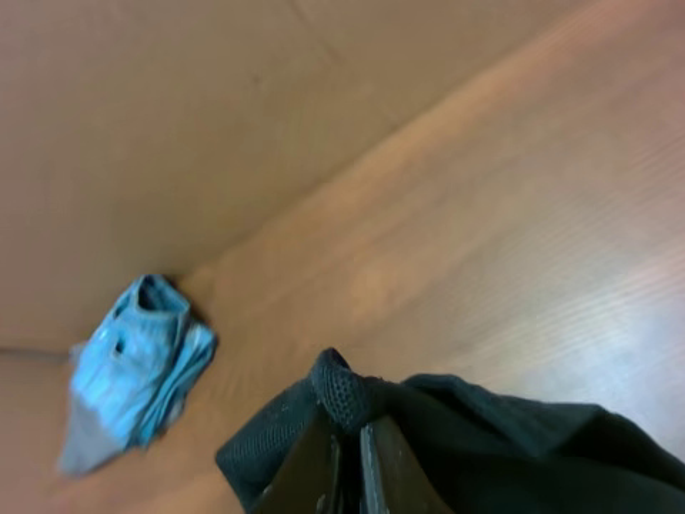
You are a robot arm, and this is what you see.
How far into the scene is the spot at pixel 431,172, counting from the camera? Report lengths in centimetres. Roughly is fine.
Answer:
That's 67 centimetres.
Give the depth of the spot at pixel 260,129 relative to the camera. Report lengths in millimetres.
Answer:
Estimated at 672 millimetres.
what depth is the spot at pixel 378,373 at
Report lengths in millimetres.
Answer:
It's roughly 603 millimetres from the lens.
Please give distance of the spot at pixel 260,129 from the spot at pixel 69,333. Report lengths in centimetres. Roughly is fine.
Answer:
64 centimetres or so.
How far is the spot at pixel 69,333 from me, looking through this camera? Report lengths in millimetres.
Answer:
It's roughly 969 millimetres from the lens.
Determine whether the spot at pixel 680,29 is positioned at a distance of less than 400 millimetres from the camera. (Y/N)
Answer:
N
